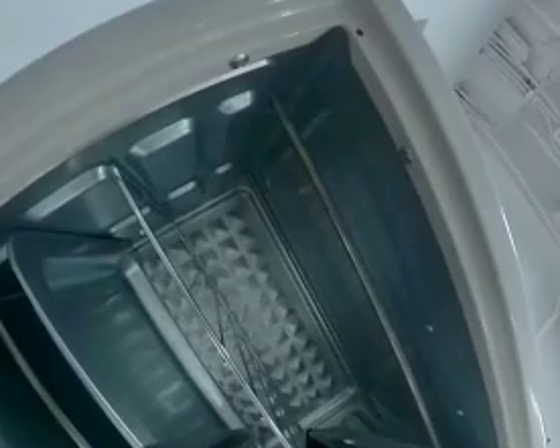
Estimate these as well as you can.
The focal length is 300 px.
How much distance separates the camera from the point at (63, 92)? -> It's 7.7 cm away.
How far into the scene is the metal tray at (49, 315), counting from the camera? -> Depth: 10.0 cm.
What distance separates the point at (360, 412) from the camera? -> Approximately 33.3 cm.
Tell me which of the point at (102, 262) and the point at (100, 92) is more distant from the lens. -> The point at (102, 262) is further.
